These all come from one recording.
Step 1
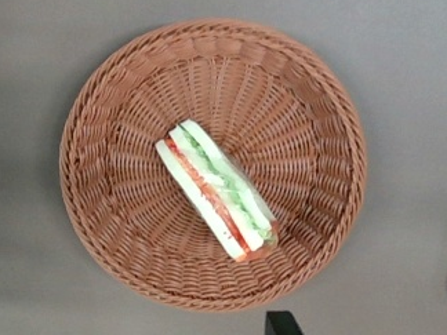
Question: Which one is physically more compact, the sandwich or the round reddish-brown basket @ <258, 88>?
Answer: The sandwich.

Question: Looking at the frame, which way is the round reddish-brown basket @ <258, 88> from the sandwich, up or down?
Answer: Up.

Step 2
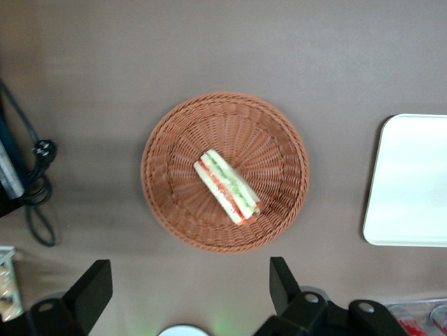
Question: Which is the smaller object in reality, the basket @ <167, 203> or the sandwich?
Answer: The sandwich.

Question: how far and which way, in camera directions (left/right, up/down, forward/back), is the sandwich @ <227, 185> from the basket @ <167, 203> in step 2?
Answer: Right: 4.4 inches, up: 1.5 inches, back: 3.0 inches.

